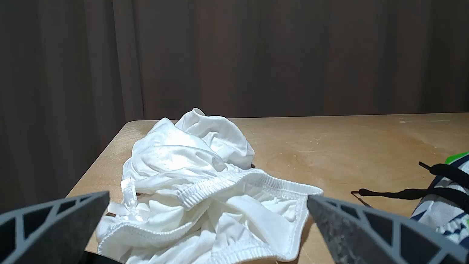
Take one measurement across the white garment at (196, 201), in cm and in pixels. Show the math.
True size ≈ 17.0 cm
Endpoints: (123, 168), (298, 247)
Size in the image = sqrt((298 - 123)^2 + (247 - 168)^2) = 192 px
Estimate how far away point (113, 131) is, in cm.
109.6
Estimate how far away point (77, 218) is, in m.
0.091
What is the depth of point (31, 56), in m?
1.034
